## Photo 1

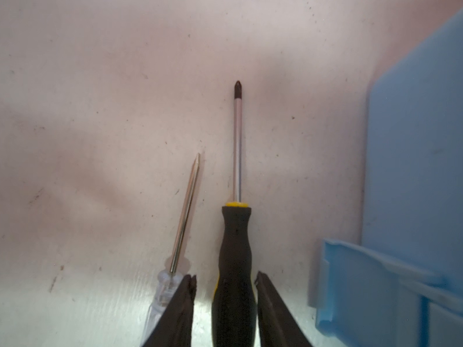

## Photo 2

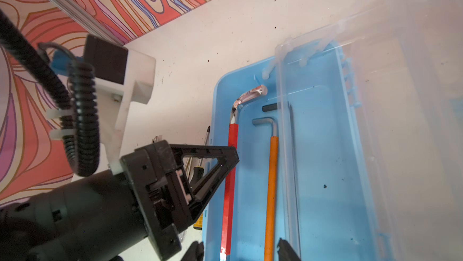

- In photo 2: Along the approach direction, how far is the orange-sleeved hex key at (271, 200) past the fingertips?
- 115 mm
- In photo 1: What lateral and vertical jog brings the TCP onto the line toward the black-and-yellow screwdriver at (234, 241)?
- right: 9 mm / up: 6 mm
